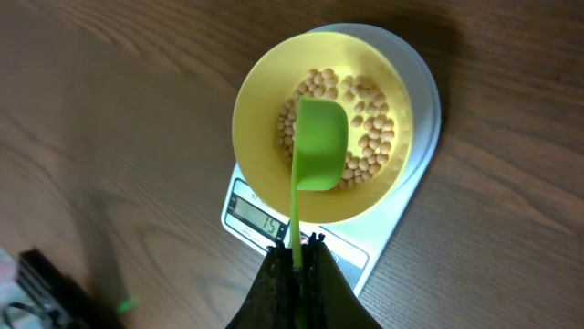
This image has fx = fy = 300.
Q1. How far does the camera sit from the surface at column 411, row 238?
A1. 243 millimeters.

Q2. Answer this for the image: the surface at column 524, row 210 closer to the camera than the surface at column 203, row 213? True or false?
A2. True.

Q3. distance from camera to the surface at column 394, row 121?
A3. 200 millimeters.

Q4. I want to know how far the surface at column 511, row 300 is from the camera.
A4. 216 millimeters.

